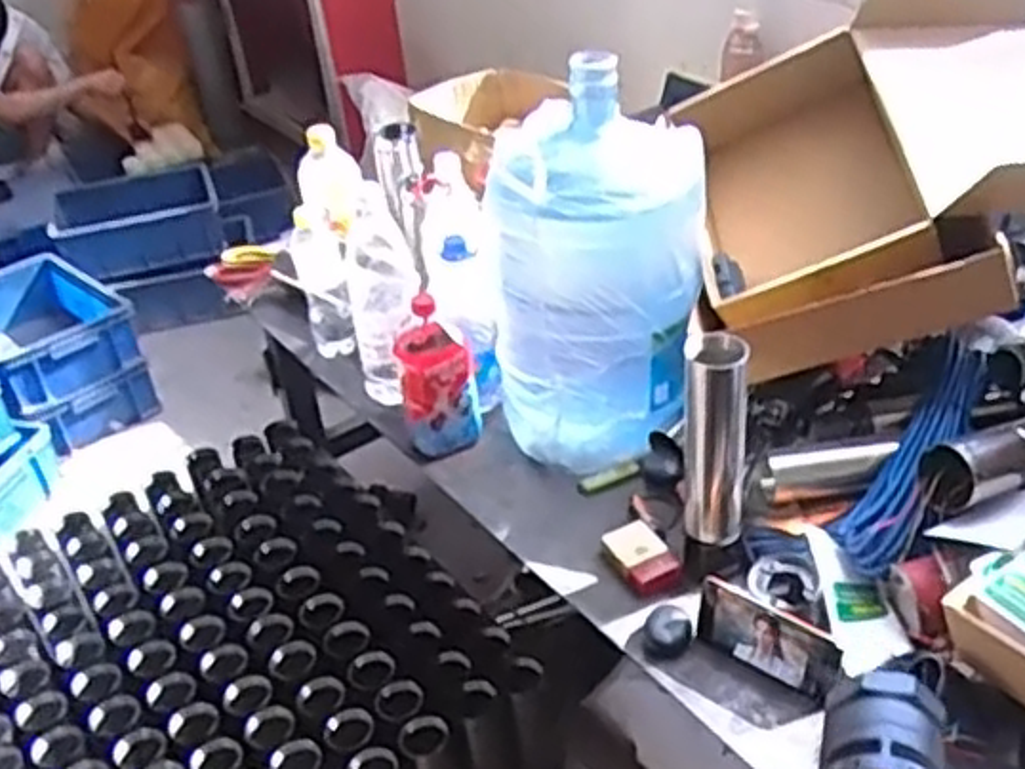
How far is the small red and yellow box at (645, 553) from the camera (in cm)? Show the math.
Endpoints: (617, 528), (668, 590)
Actual size ≈ 9.2 cm
Size in pixels = sqrt((668 - 617)^2 + (590 - 528)^2) = 80 px
Focal length ≈ 1100 px
Distance from the camera = focal length * actual size / size in pixels = 1100 * 9.2 / 80 = 126.5 cm
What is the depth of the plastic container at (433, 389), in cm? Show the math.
Endpoints: (428, 323), (448, 456)
Actual size ≈ 17.4 cm
Size in pixels = sqrt((448 - 428)^2 + (456 - 323)^2) = 134 px
Distance from the camera = focal length * actual size / size in pixels = 1100 * 17.4 / 134 = 142.8 cm
